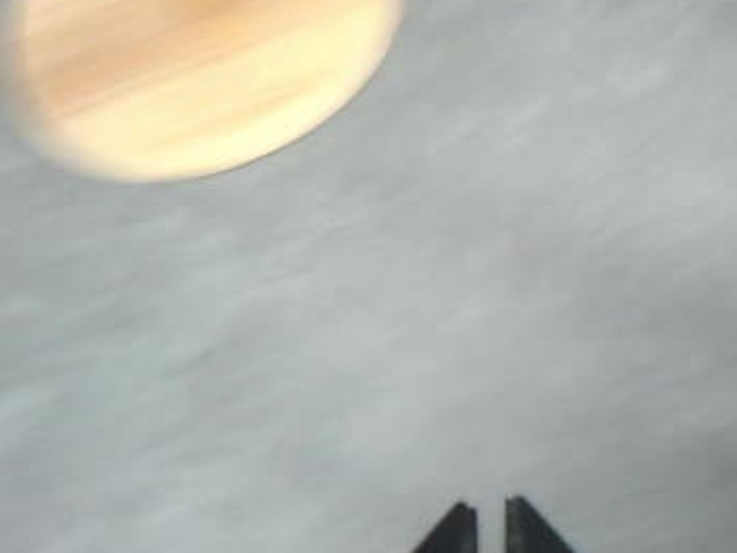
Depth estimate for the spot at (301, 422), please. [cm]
The spot at (301, 422) sits about 30.5 centimeters away.
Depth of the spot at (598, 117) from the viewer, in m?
Estimated at 0.332 meters.
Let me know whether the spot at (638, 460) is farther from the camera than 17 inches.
No.
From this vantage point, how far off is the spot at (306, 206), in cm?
The depth is 34.2 centimeters.
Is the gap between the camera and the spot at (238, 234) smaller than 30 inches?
Yes.
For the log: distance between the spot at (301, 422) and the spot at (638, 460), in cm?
Around 10.5 centimeters, point to point.
